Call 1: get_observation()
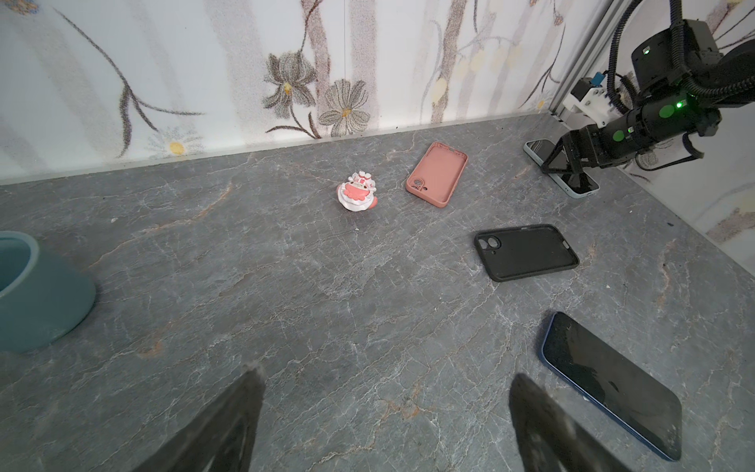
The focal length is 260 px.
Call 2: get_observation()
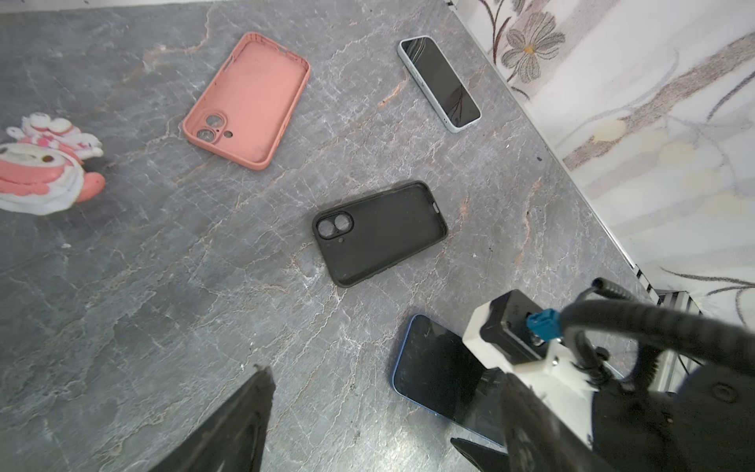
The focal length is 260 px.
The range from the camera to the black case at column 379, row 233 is 28cm.
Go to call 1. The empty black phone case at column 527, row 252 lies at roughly 39cm from the camera.
